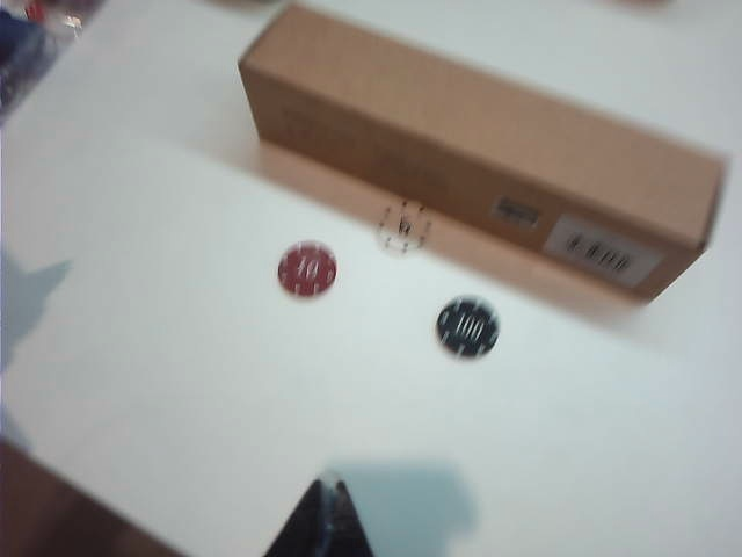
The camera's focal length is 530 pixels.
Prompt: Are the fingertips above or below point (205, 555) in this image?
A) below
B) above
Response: B) above

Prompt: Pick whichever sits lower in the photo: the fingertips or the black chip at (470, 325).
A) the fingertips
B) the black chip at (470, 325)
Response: A) the fingertips

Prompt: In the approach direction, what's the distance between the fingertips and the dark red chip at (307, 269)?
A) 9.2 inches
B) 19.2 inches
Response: A) 9.2 inches

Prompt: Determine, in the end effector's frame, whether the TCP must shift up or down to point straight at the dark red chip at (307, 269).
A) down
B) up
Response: A) down

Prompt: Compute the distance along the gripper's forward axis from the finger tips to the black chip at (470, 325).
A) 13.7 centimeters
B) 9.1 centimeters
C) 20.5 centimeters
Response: C) 20.5 centimeters

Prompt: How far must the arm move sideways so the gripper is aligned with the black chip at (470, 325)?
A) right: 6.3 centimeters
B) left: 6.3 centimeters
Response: A) right: 6.3 centimeters

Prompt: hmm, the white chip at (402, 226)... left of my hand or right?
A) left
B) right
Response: B) right

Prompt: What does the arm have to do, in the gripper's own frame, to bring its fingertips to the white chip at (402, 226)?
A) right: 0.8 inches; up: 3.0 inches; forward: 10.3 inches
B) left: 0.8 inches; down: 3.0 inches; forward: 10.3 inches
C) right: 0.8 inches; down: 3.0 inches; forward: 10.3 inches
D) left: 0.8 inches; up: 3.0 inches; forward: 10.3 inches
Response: C) right: 0.8 inches; down: 3.0 inches; forward: 10.3 inches

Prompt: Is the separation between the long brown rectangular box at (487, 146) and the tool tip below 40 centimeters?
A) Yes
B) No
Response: A) Yes

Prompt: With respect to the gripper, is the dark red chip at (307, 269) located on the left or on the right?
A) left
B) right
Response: A) left

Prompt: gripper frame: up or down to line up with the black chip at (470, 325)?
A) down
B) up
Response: A) down

